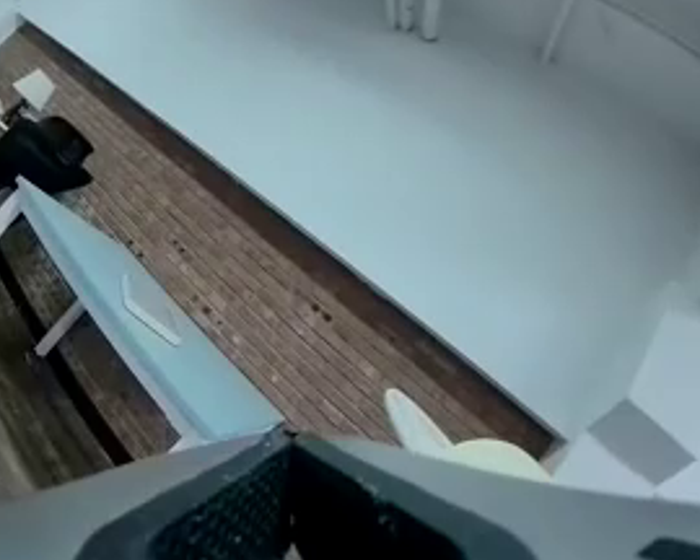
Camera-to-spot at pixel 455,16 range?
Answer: Seen from the camera, the spot at pixel 455,16 lies at a depth of 2.14 metres.
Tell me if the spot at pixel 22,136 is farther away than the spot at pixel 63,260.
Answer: yes
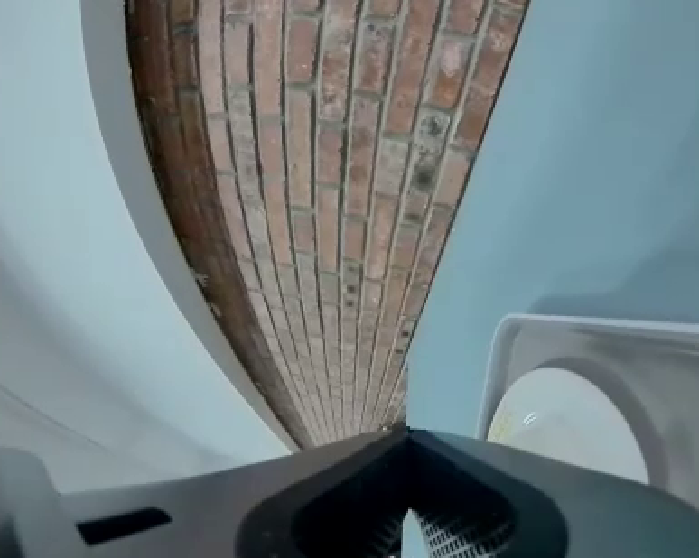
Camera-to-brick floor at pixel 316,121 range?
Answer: Seen from the camera, the brick floor at pixel 316,121 lies at a depth of 0.48 metres.
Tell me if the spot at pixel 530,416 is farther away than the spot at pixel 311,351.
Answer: no
